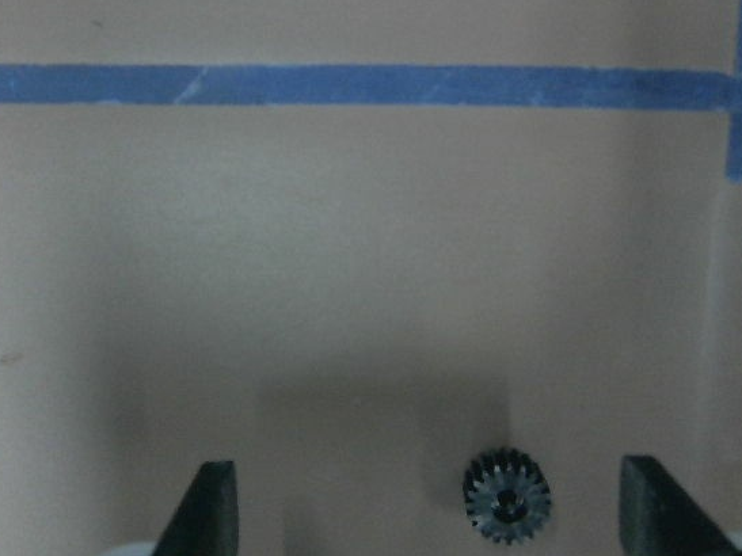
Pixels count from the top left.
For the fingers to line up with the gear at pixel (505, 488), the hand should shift 2.1cm to the right.
